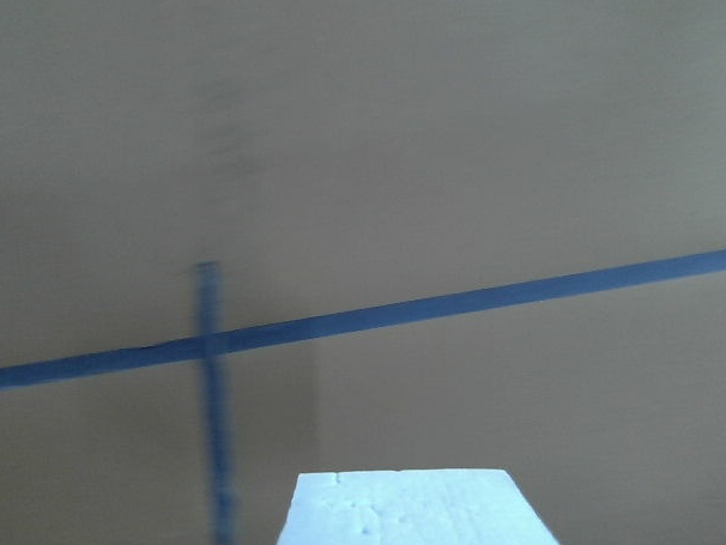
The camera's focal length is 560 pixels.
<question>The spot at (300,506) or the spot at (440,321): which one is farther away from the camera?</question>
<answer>spot at (440,321)</answer>
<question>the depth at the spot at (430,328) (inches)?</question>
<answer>10.9</answer>
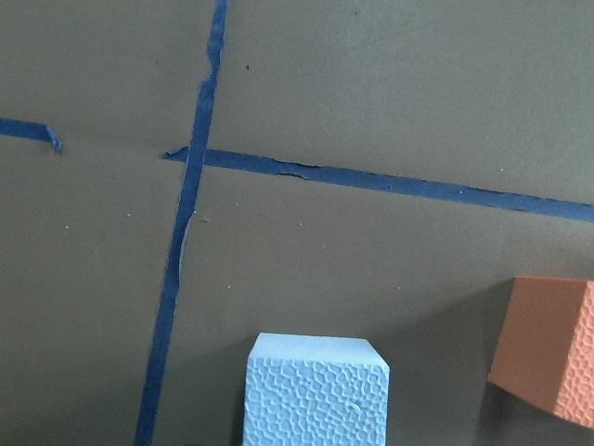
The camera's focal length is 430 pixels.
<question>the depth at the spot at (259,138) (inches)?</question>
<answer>9.8</answer>
